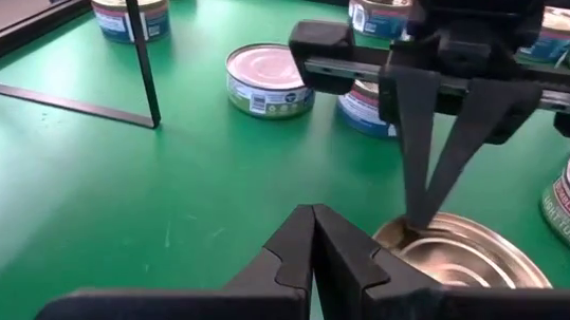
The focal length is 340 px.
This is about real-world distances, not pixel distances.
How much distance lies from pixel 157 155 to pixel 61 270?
0.329 feet

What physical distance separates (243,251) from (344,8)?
0.44 metres

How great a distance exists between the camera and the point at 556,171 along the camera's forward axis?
28.1cm

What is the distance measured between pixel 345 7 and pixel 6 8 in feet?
10.04

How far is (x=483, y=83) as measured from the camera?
15.8cm

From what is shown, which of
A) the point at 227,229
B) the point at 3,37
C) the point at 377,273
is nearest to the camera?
the point at 377,273

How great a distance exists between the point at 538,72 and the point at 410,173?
0.07 m

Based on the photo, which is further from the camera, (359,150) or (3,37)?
(3,37)

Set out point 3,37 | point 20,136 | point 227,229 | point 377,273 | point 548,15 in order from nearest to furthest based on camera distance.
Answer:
point 377,273 < point 227,229 < point 20,136 < point 3,37 < point 548,15

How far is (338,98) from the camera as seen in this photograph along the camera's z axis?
313 mm

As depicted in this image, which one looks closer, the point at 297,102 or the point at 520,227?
the point at 520,227

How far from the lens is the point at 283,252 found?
71mm

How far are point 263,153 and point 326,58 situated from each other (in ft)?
0.32

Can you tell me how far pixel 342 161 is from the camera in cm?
27.0

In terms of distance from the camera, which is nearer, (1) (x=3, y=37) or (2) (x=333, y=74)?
(2) (x=333, y=74)

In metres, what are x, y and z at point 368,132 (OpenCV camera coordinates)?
(0.072, -0.023, 0.295)

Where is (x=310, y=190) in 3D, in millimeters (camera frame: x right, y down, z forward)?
(18, 22, 245)

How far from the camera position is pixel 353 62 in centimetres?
19.7

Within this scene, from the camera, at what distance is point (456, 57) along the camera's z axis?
16.2 centimetres

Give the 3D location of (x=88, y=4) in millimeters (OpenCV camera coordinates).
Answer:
(-261, -206, 449)

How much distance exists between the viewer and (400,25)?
1.455ft

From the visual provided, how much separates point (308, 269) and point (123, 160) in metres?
0.23

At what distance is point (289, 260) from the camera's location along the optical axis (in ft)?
0.22
